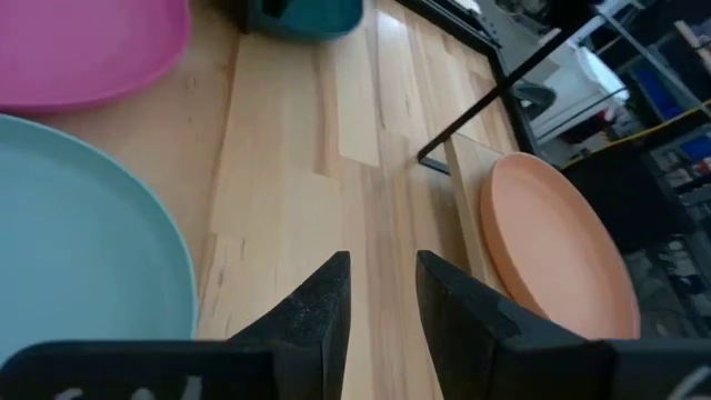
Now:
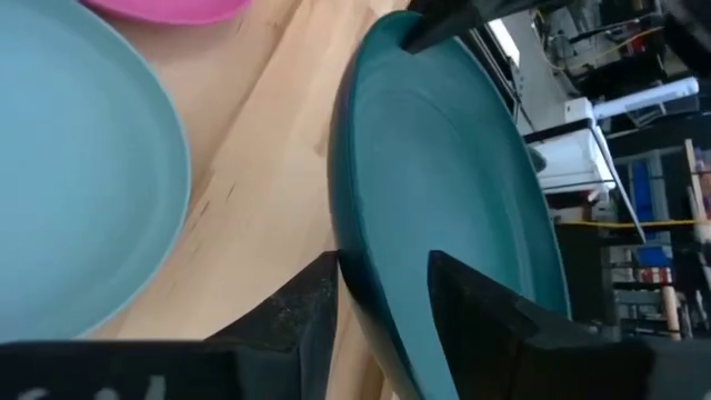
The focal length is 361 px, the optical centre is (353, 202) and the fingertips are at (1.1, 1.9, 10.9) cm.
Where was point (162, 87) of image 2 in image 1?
[124, 168]
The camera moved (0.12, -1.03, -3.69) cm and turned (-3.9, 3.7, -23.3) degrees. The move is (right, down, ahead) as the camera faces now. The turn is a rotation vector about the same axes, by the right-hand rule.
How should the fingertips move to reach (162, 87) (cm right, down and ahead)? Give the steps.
In image 1: (124, 168)
Lens distortion: small
With the camera's turn undone = (124, 168) rotated by (3.9, -3.7, 23.3) degrees = (126, 43)
Parallax in y = 43 − 87 = -44 px
Pixels from centre = 43 − 202 = -159 px
Depth = (focal length × move down − pixels from centre × move ahead) / parallax = (361 × (-1.03) − (-159) × (-3.69)) / (-44) = (-371.83 − 586.71) / (-44) = -958.54 / (-44) = 21.8 cm
Right of the camera ≈ -11.7 cm
Down from the camera ≈ -7.0 cm
Offset = (right, down, depth) − fingertips = (-11.7, -7.0, 21.8) − (1.1, 1.9, 10.9) = (-12.8, -8.9, 10.9) cm
If I closed now, would that point be between the fingertips? no
